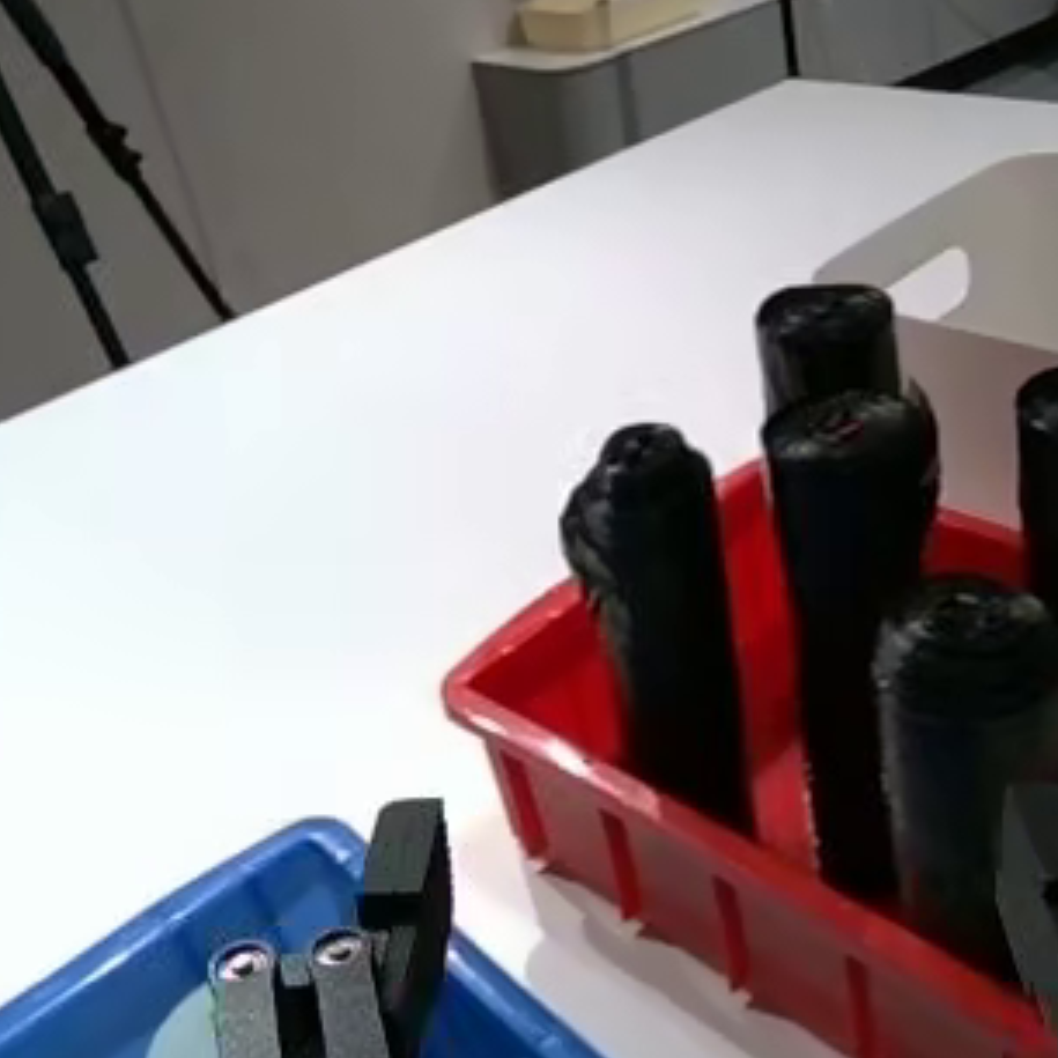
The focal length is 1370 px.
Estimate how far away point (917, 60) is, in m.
3.421
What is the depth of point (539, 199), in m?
1.145
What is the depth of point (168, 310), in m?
2.935
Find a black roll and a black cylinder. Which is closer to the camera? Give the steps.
Black roll: pixel (973, 671), depth ≈ 29.1 cm
Black cylinder: pixel (643, 535), depth ≈ 37.4 cm
Compare the depths: 29.1 < 37.4
Answer: black roll
